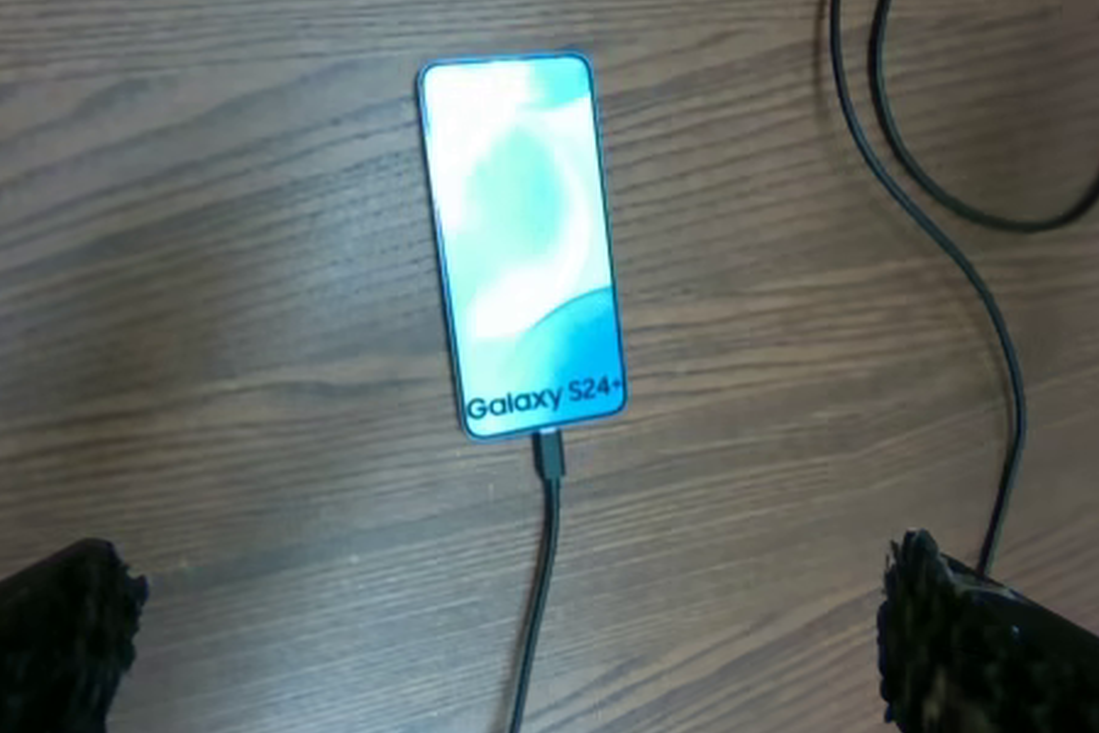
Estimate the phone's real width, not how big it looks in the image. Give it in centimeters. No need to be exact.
About 7 cm, judging by the image.
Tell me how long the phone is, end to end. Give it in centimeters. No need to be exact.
Best guess, 16 cm.
